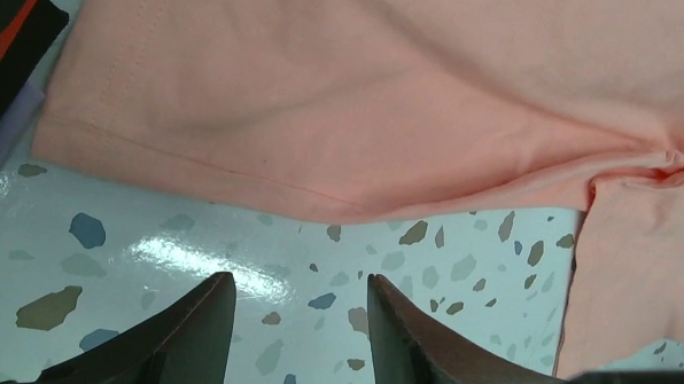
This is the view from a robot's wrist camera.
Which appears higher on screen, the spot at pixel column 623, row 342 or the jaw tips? The jaw tips.
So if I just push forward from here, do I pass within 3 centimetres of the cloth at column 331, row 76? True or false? True.
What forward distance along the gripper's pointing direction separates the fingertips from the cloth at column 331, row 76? Approx. 4.1 inches.
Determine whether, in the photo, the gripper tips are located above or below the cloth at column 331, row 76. Below.
